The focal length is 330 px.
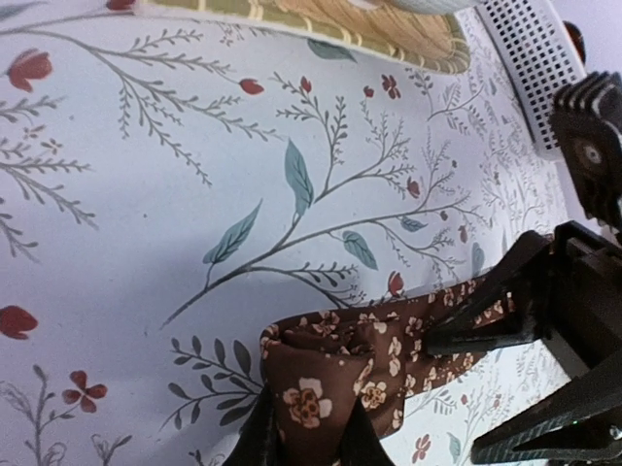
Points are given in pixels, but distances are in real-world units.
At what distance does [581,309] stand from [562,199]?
463mm

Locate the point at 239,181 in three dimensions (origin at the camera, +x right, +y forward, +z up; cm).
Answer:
(-2.3, 10.8, 1.6)

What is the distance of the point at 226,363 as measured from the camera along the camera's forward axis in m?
0.10

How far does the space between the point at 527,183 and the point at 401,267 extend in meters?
0.27

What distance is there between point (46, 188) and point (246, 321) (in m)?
0.07

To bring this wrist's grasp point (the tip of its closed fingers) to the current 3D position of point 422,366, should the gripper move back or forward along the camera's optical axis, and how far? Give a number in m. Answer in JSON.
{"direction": "forward", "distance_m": 0.049}

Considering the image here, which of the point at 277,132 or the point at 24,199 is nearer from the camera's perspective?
the point at 24,199

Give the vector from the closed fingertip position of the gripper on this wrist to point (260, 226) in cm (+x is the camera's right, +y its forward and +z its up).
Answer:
(-1.6, 1.7, 5.2)

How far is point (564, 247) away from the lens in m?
0.14

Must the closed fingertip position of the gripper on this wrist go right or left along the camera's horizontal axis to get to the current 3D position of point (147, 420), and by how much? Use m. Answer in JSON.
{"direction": "left", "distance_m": 0.047}

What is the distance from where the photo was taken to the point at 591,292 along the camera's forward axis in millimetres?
107

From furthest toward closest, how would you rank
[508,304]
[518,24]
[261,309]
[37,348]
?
[518,24] > [508,304] > [261,309] > [37,348]

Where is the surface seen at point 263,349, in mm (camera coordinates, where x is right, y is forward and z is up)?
(-11, 76, -29)

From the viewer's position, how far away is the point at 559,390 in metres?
0.08

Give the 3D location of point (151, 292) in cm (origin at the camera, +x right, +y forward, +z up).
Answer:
(-4.4, 8.6, -1.8)

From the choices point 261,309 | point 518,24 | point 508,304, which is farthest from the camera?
point 518,24

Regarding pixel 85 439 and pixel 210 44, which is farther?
pixel 210 44

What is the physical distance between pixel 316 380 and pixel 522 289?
0.436ft

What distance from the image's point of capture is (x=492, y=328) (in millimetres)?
151

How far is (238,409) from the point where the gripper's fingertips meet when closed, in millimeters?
23

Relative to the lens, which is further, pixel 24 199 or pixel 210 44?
pixel 210 44

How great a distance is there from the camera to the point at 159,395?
0.264 feet

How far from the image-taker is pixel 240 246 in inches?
4.13

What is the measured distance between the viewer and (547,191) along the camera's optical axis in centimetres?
38.2

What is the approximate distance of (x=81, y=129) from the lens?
0.259 feet
